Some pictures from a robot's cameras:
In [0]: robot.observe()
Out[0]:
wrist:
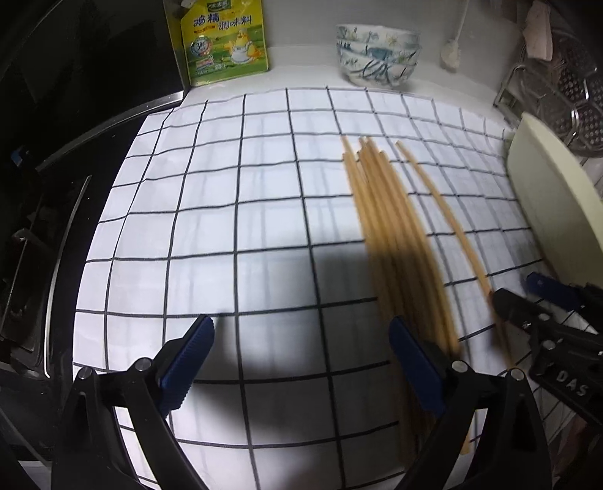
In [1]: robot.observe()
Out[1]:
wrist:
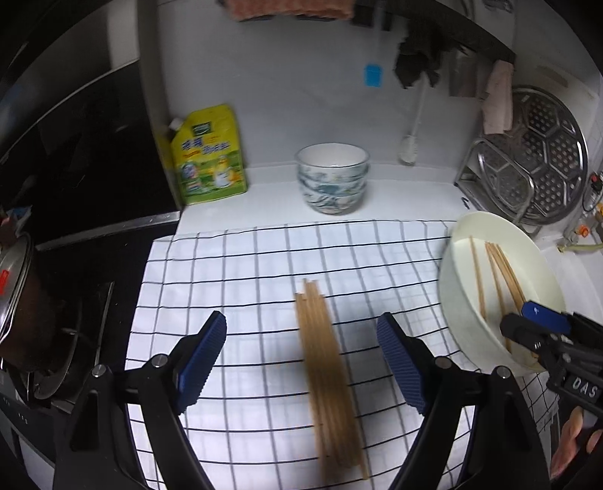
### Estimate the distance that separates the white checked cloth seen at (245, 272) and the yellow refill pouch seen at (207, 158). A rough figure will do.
0.23m

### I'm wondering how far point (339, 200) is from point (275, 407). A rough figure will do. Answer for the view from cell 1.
0.30m

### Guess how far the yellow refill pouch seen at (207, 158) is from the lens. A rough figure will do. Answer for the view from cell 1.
0.38m

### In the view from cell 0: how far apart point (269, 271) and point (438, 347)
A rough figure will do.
0.10m

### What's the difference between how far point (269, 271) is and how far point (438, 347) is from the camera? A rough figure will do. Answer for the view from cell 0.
0.06m

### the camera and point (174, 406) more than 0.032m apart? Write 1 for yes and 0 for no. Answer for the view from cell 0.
1

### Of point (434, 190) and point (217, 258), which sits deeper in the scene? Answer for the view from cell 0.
Point (434, 190)

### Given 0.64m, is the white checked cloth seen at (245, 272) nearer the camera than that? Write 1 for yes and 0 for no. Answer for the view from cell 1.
1

